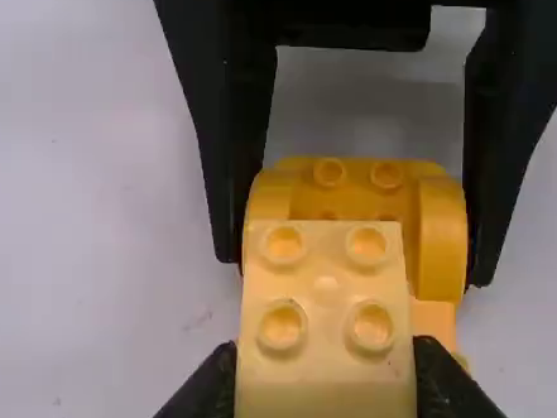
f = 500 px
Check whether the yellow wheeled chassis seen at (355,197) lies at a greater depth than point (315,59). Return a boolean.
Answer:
false
